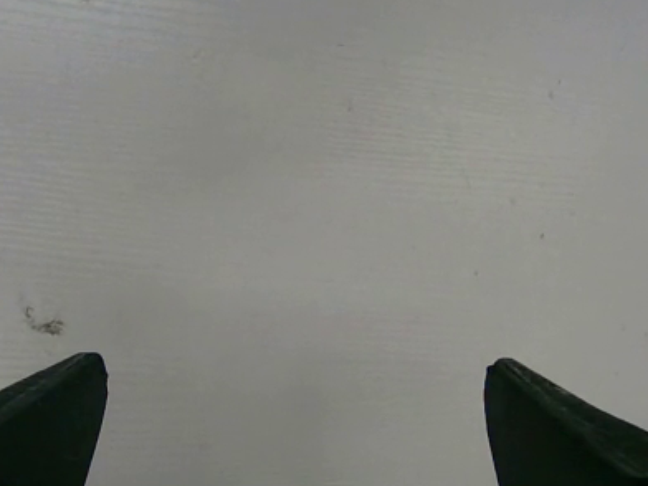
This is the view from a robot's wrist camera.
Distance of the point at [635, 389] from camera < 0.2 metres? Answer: no
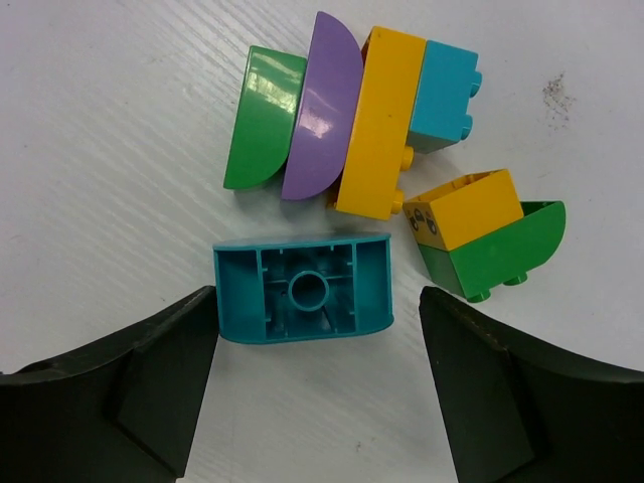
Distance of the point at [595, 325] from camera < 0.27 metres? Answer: yes
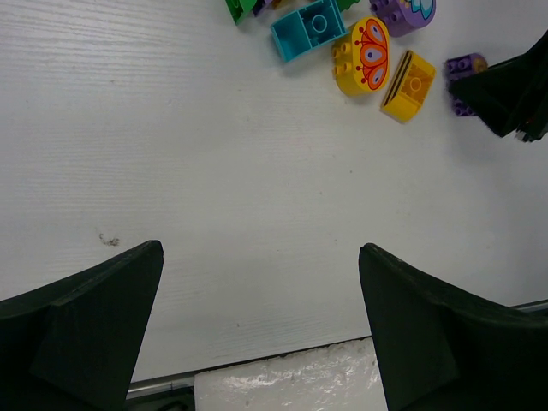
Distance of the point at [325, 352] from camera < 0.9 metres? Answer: yes
